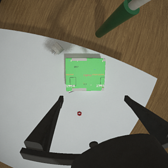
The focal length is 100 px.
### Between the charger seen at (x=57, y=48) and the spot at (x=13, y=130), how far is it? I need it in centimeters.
Approximately 56.5 centimeters

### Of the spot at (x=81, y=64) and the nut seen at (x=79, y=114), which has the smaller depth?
The spot at (x=81, y=64)

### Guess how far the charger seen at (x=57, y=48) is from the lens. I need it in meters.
Approximately 0.383 meters

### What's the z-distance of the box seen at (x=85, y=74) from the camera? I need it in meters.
Approximately 0.381 meters

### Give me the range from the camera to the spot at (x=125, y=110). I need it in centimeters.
Approximately 52.2 centimeters

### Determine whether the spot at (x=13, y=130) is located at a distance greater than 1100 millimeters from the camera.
No

